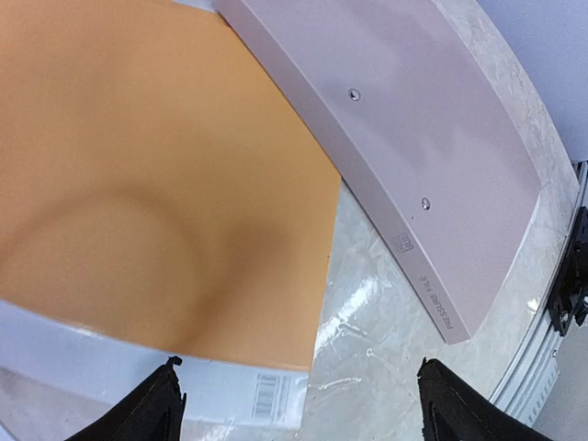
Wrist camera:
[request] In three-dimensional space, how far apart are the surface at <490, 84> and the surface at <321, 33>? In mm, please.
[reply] 223
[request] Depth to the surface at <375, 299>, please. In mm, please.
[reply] 208
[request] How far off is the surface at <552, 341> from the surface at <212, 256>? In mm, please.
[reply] 402
